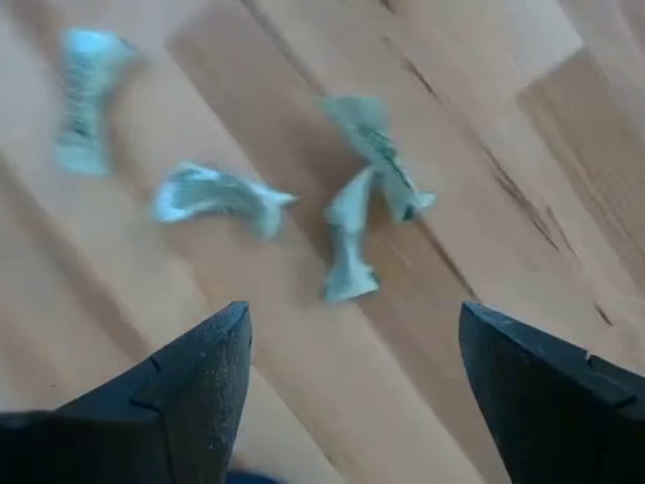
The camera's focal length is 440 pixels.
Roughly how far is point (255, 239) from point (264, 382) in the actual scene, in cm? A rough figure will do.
7 centimetres

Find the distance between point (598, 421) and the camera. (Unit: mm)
61 millimetres

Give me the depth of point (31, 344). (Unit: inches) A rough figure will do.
8 inches

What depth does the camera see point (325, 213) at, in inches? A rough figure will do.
7 inches

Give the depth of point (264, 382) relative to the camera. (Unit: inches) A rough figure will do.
8 inches

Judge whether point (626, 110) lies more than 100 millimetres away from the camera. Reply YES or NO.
YES

